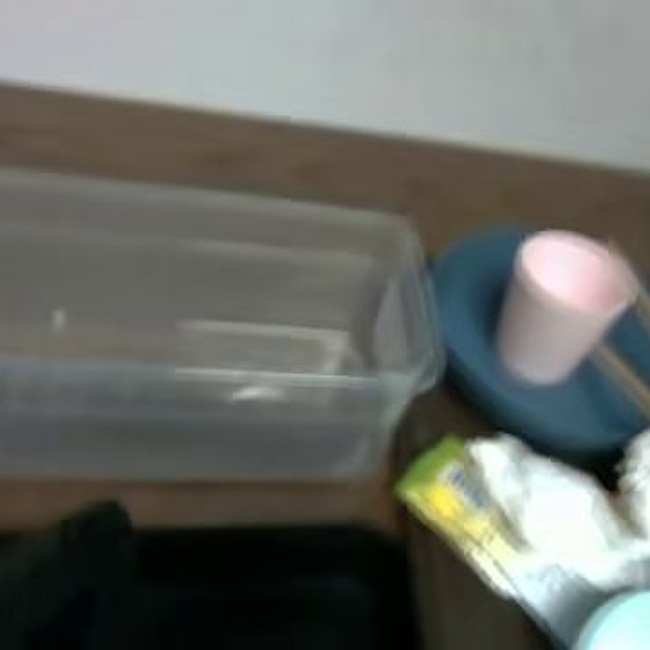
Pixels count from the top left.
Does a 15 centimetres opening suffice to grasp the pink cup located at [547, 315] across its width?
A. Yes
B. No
A. Yes
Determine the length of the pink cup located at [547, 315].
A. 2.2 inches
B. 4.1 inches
B. 4.1 inches
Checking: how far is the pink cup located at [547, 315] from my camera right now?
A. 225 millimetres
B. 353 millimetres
B. 353 millimetres
